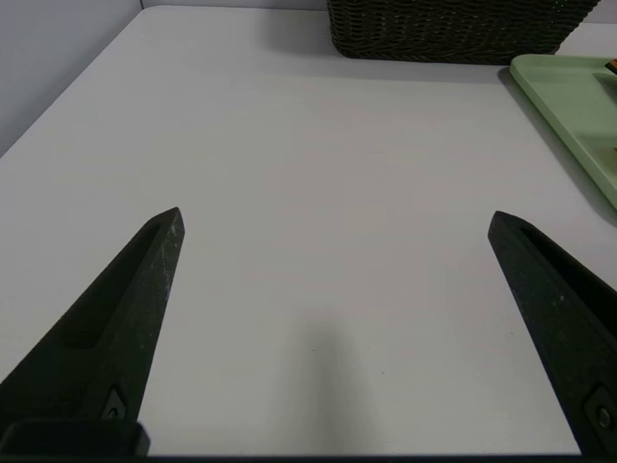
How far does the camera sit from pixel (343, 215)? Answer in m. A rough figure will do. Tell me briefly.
0.27 metres or so.
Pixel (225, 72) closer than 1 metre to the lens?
yes
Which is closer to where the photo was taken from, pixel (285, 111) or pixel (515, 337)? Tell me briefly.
Pixel (515, 337) is nearer.
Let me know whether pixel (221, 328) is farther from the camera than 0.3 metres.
no
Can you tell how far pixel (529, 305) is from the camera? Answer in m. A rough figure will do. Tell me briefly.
It's roughly 0.10 metres from the lens.
